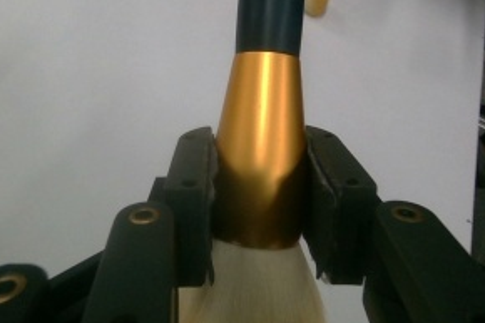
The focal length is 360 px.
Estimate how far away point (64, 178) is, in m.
0.178
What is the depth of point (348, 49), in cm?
28.0
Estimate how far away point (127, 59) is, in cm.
22.6
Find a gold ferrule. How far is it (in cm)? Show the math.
Pixel: (261, 143)
Opposite edges: (256, 246), (266, 52)
Apparent size = √((266 − 256)² + (246 − 52)²) = 194 px
Physical size ≈ 4.0 cm
Distance from the camera = focal length × physical size ÷ apparent size = 360 × 4.0 ÷ 194 = 7.4 cm
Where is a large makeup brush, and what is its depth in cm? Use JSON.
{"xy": [261, 298], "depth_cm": 6.9}
